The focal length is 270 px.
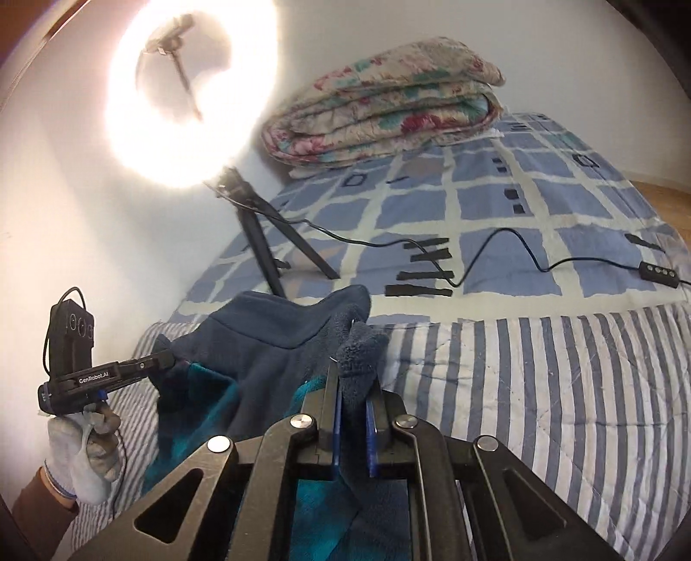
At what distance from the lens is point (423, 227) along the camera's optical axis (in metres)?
0.363

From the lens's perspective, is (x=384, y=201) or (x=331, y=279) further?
(x=384, y=201)

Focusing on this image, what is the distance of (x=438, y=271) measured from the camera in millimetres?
286

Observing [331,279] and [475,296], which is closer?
[475,296]

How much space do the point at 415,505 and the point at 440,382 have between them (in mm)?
145

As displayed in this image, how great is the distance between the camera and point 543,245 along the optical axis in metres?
0.253

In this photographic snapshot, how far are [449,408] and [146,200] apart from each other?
662mm

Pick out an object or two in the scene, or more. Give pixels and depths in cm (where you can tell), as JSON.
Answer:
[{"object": "striped bed", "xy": [562, 389], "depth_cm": 13.3}, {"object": "black tripod", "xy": [258, 241]}, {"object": "folded floral quilt", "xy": [389, 117], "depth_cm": 59.0}, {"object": "inline remote", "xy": [659, 273]}, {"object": "lit ring light", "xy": [190, 93]}]

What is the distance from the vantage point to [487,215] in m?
0.331

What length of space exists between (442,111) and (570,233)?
49.4cm

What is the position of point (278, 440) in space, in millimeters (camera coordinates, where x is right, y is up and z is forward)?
(-20, -41, 67)

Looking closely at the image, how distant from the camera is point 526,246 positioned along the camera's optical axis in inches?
10.15

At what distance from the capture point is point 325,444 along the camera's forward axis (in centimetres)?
7.0

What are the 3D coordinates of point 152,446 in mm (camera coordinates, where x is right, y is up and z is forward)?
(-254, -192, 236)

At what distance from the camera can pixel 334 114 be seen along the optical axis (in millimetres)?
619

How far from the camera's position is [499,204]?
1.114 feet

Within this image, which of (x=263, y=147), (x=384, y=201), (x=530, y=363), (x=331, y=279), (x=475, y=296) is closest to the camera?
(x=530, y=363)

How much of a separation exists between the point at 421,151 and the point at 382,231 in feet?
1.214
